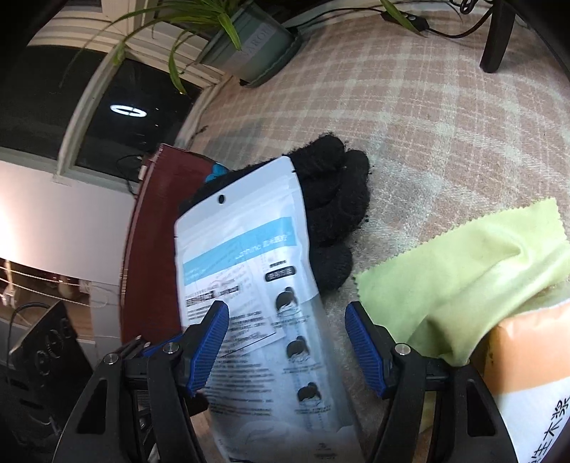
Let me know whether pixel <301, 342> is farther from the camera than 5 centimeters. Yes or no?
yes

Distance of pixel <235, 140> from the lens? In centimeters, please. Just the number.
29.9

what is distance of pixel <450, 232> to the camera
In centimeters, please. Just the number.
9.1

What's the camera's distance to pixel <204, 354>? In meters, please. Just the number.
0.079

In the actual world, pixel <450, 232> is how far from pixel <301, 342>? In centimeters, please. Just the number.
9.9

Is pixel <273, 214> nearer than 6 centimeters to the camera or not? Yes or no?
no

